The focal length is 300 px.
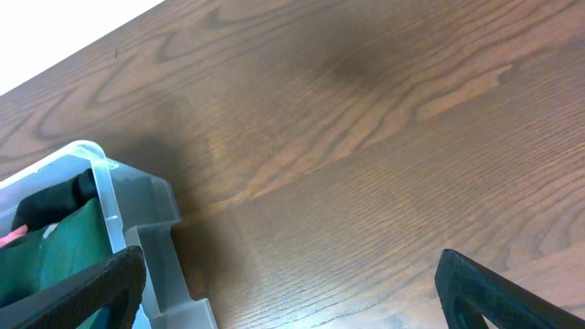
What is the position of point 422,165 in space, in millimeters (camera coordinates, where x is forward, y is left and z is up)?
(343, -154, -3)

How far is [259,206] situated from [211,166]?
0.088 meters

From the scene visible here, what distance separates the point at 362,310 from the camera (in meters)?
0.330

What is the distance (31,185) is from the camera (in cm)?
31.1

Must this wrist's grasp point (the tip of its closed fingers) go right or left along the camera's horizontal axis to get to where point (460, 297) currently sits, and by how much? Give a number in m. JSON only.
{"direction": "right", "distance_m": 0.048}

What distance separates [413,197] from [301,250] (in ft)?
0.476

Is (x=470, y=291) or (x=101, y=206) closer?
(x=470, y=291)

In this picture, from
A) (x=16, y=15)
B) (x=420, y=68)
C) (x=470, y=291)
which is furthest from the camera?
(x=16, y=15)

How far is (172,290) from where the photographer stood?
33.8cm

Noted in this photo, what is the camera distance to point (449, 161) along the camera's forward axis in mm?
337

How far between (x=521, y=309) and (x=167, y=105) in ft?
1.488

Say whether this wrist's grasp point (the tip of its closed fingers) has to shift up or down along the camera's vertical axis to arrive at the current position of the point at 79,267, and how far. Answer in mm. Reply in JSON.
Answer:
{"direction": "down", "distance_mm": 56}

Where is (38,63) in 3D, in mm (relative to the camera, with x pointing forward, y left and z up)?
(490, 418, 166)

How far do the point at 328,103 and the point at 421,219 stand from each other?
7.02 inches

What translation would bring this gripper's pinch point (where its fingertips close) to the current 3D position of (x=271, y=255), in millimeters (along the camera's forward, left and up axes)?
(268, 23, -78)

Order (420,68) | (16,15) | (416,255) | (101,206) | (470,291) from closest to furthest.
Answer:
1. (470,291)
2. (101,206)
3. (416,255)
4. (420,68)
5. (16,15)

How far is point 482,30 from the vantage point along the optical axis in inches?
13.98

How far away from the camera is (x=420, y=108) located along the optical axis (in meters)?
0.355

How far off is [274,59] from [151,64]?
0.199 m

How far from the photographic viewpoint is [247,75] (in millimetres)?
415

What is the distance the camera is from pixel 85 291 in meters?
0.068

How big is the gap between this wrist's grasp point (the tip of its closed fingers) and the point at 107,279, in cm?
5.1

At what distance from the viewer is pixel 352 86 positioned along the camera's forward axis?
378 mm

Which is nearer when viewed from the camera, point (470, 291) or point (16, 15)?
point (470, 291)

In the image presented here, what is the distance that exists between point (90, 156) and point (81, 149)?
0.56 inches

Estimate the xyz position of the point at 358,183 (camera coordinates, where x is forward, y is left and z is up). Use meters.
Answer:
(0.356, -0.083, -0.024)
